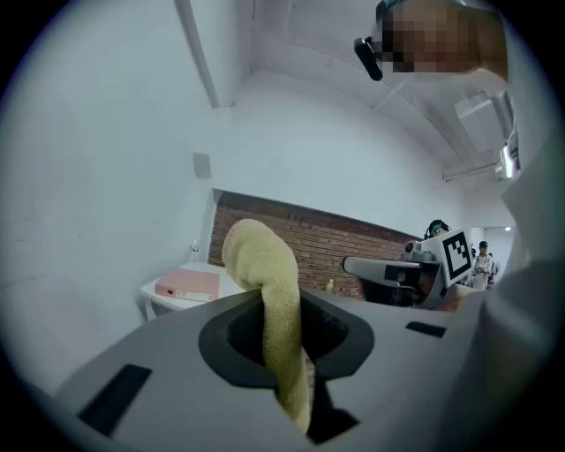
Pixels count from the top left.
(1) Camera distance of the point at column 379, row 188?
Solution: 129.5cm.
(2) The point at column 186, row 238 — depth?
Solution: Roughly 100.3cm from the viewpoint.
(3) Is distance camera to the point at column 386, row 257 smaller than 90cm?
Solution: No.
